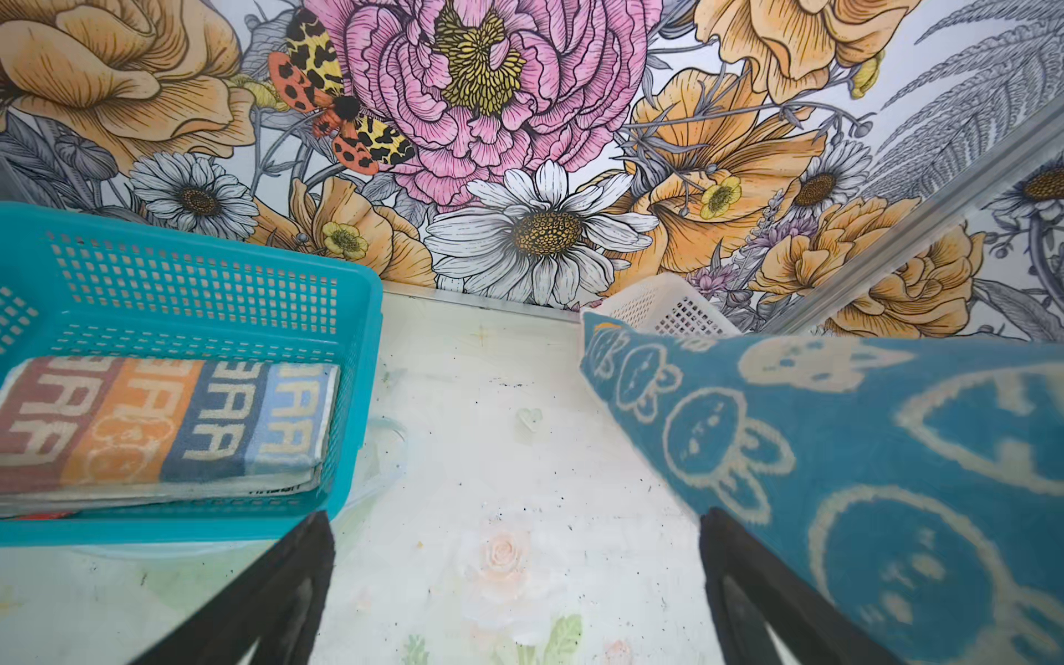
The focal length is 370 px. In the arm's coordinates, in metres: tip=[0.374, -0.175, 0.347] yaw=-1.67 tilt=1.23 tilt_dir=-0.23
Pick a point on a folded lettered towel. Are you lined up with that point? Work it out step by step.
Folded lettered towel: pixel (172, 420)
Spot straight below the gripper: (388, 646)
Gap right in the picture ≈ -0.230 m
Gap up in the picture ≈ 0.149 m
Picture right, in the arm's axes = (cos(yaw), sin(yaw)) = (cos(-1.67), sin(-1.67)) = (-0.099, -0.995)
Picture up, in the arm's axes = (-sin(yaw), cos(yaw)) = (0.995, -0.099)
Move = gap right · picture right + gap up · picture up = -0.230 · (-0.099, -0.995) + 0.149 · (0.995, -0.099) = (0.171, 0.214) m
New position = tip + move = (0.374, -0.175) + (0.171, 0.214) = (0.545, 0.039) m
Distance to move = √(0.171² + 0.214²) = 0.274 m
Lined up (within 0.02 m)? 0.274 ≥ 0.02, so no
